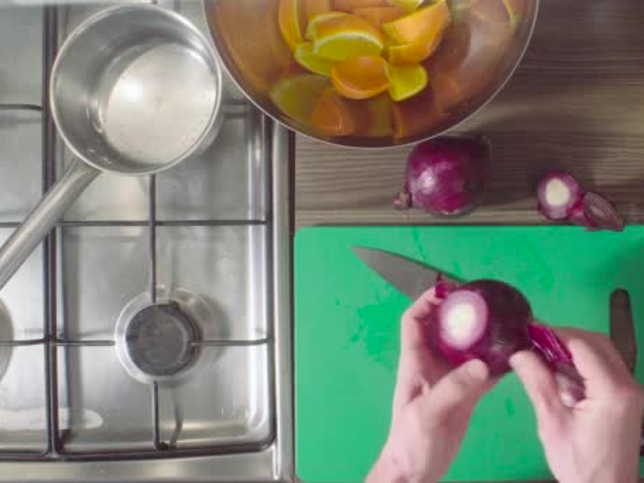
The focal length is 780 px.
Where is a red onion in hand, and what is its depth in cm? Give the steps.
Pixel: (497, 332)
Opposite edges: (437, 291), (581, 377)
Size in the image = √((581 − 437)² + (377 − 291)²) = 168 px
Physical size ≈ 13.5 cm
Distance from the camera = focal length × physical size / size in the image = 780 × 13.5 / 168 = 62.7 cm
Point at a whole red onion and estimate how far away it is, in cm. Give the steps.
Pixel: (445, 175)
Opposite edges: (396, 206), (489, 148)
Size in the image = √((489 − 396)² + (206 − 148)²) = 110 px
Physical size ≈ 9.1 cm
Distance from the camera = focal length × physical size / size in the image = 780 × 9.1 / 110 = 64.5 cm
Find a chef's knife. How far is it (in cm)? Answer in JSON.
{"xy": [427, 278], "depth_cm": 68.7}
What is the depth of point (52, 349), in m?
0.659
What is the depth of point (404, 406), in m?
0.639
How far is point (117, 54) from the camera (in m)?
0.653
